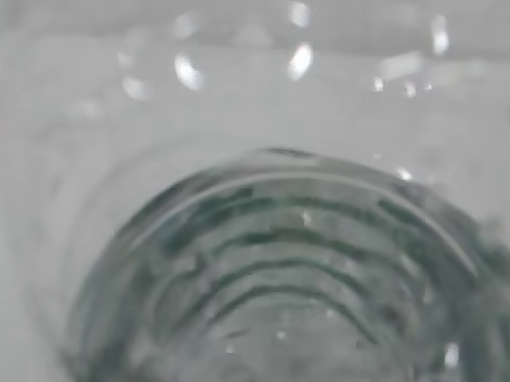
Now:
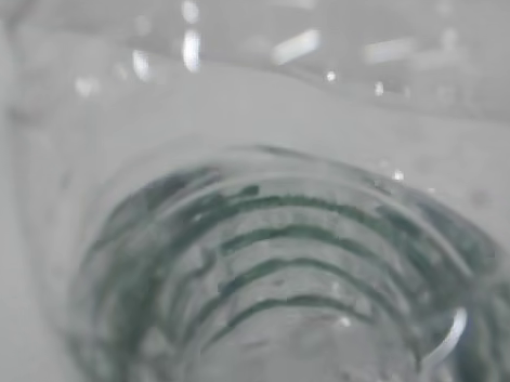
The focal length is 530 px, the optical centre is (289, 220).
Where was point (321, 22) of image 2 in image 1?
out of view
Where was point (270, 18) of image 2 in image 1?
out of view
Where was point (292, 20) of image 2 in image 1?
out of view
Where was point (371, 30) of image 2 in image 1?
out of view
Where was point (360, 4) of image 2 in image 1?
out of view
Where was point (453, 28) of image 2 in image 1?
out of view
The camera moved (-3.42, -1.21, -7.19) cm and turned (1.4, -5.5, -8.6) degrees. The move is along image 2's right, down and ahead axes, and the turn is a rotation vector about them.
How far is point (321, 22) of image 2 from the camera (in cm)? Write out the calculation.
In image 1: out of view, so can't triangulate
Depth by eye: about 36.8 cm
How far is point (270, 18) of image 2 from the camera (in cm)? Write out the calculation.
In image 1: out of view, so can't triangulate
Depth by eye: about 36.9 cm
